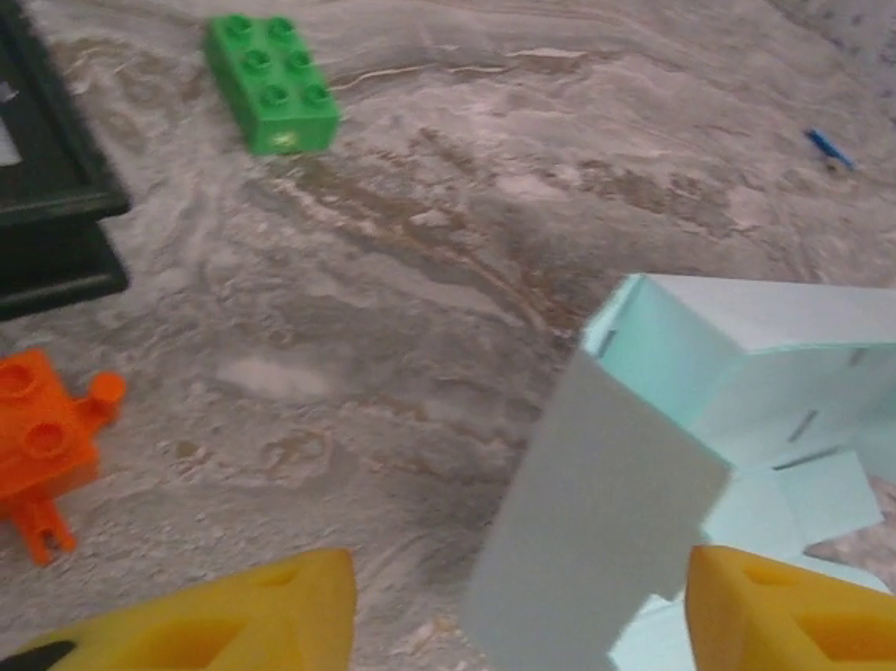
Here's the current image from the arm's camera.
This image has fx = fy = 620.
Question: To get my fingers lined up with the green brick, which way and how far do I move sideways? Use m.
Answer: Left 0.087 m

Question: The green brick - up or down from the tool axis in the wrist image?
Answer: Up

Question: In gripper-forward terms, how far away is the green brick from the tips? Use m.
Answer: 0.168 m

